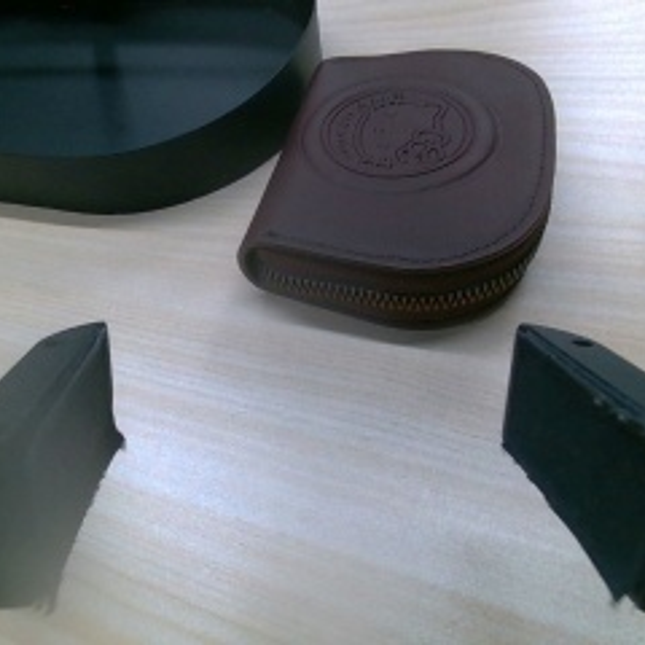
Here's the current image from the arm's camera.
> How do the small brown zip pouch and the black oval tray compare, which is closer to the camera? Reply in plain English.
It's the small brown zip pouch.
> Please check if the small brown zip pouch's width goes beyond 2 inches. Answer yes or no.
Yes.
